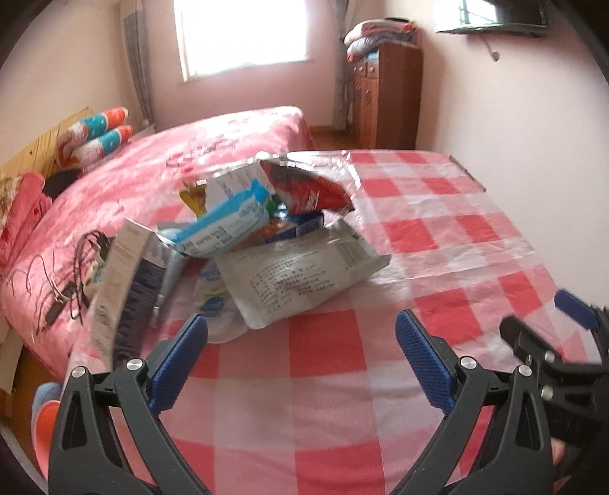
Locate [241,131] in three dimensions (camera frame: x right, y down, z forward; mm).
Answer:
(-277, -553, 970)

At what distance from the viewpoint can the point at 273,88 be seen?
2041mm

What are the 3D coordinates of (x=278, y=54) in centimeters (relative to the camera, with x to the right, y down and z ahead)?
(-24.1, -207.3, 183.9)

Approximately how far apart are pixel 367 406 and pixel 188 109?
116.76 inches

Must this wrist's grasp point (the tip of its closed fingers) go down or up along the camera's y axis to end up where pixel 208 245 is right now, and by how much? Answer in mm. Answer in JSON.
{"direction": "up", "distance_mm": 38}

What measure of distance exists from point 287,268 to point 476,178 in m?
1.062

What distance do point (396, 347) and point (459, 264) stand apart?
125 millimetres

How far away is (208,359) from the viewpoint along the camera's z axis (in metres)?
0.165

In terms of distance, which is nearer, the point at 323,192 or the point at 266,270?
the point at 266,270

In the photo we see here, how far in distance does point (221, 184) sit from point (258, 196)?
8.2cm

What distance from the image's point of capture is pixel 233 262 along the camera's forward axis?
8.04 inches

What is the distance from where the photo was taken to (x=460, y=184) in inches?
12.96

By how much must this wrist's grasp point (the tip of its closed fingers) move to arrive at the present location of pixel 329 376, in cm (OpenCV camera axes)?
(2.1, 5.7, 2.1)

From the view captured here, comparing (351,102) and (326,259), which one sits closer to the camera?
(326,259)

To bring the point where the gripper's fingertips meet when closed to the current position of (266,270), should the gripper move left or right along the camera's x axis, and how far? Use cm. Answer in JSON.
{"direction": "left", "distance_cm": 2.7}

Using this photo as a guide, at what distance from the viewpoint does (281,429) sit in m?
0.124

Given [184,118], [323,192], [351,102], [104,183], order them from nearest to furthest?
[323,192], [104,183], [351,102], [184,118]

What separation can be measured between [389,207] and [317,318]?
184 mm

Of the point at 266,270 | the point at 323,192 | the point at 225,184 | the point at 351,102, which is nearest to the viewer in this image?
the point at 266,270

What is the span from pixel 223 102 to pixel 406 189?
257.1 centimetres

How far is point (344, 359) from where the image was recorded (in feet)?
0.524

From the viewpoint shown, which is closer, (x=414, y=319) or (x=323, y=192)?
(x=414, y=319)

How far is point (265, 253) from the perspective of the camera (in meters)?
0.207

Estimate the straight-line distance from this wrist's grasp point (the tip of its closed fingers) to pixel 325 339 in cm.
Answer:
6.0

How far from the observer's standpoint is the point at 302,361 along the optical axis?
161 millimetres

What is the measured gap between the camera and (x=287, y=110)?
1267mm

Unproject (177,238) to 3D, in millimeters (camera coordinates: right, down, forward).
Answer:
(-109, -10, 186)
